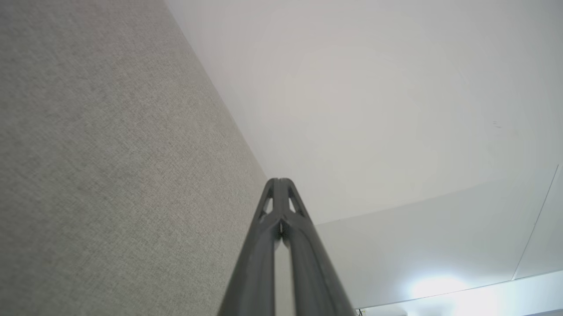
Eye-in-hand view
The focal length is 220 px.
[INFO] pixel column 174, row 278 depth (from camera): 0.183 meters.
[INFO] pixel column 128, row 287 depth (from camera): 0.149 meters.
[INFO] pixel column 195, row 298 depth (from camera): 0.196 meters.
